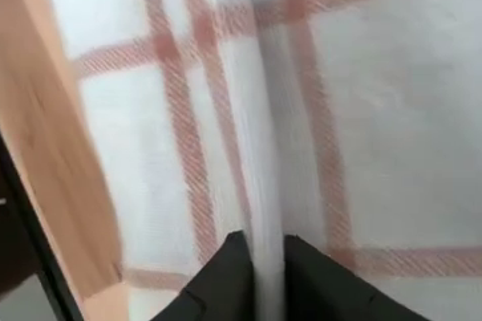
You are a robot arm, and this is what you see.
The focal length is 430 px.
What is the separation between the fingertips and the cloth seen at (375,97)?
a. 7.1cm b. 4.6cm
b
